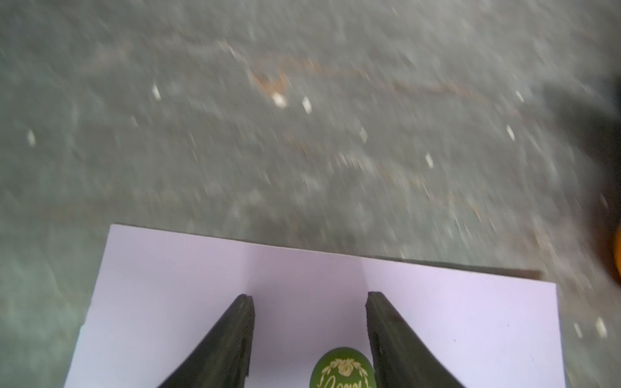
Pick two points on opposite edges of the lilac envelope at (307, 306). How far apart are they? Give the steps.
Real size: about 21.9 cm
Edges: (90, 306), (558, 306)
Size in pixels = 558 - 90 = 468 px
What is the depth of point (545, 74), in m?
0.13
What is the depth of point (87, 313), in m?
0.09
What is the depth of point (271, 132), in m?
0.10
